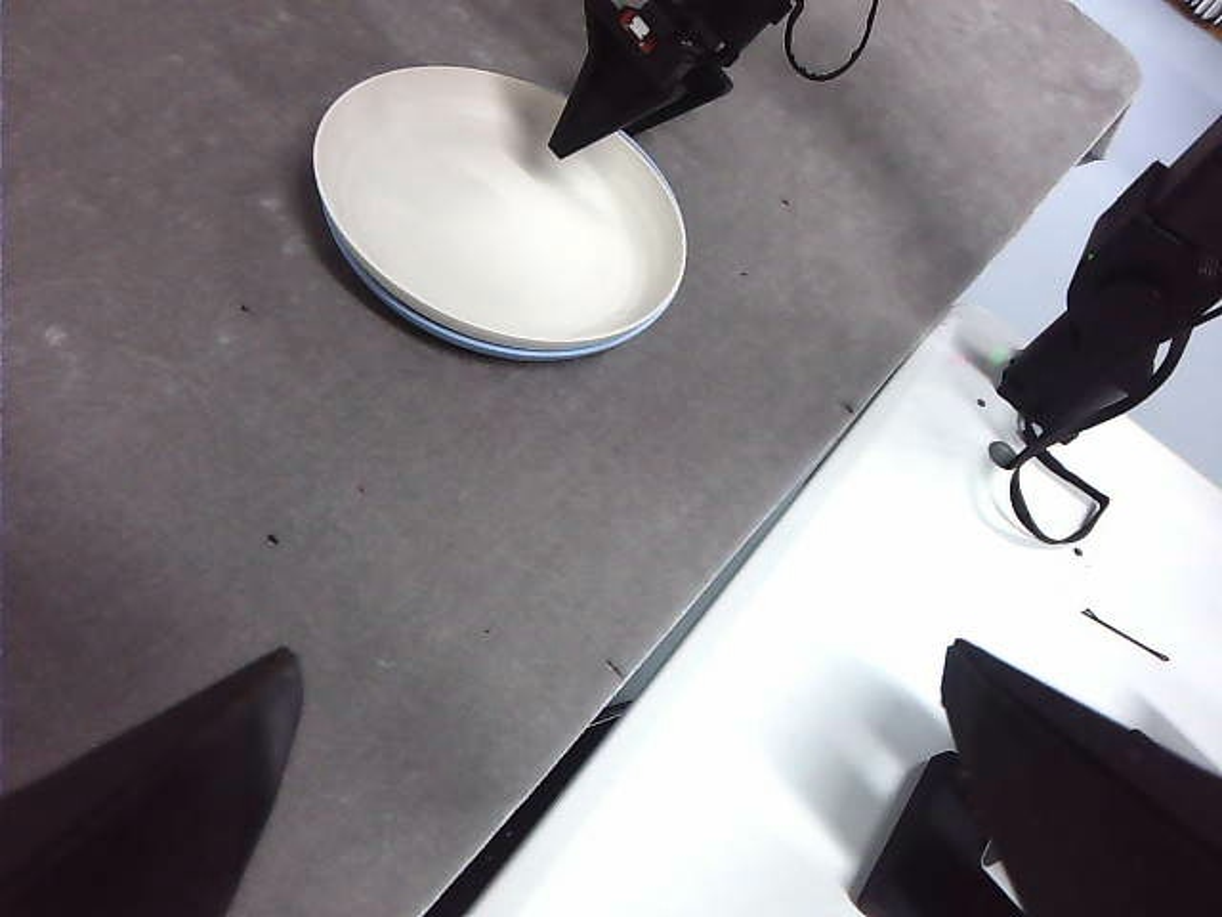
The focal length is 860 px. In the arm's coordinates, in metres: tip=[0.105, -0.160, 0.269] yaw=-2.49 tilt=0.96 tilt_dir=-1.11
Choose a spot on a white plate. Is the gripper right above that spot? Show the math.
White plate: pixel (520, 247)
Where the gripper would land: (455, 893)
Error right in the picture ≈ 0.000 m
Error up in the picture ≈ 0.320 m
Picture right, in the arm's axes = (cos(yaw), sin(yaw)) = (cos(-2.49), sin(-2.49)) = (-0.795, -0.606)
Picture up, in the arm's axes = (-sin(yaw), cos(yaw)) = (0.606, -0.795)
Move = error right × picture right + error up × picture up = 0.000 × (-0.795, -0.606) + 0.320 × (0.606, -0.795) = (0.194, -0.254) m
Goal = tip + move = (0.105, -0.160) + (0.194, -0.254) = (0.299, -0.414) m
Distance to move = √(0.194² + (-0.254)²) = 0.320 m
Lined up (within 0.02 m)? 0.320 ≥ 0.02, so no
